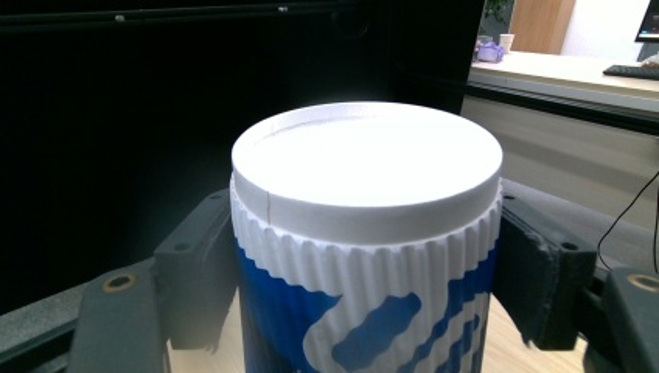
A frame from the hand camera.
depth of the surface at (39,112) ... 0.919 meters
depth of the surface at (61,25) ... 0.882 meters
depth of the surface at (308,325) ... 0.064 meters
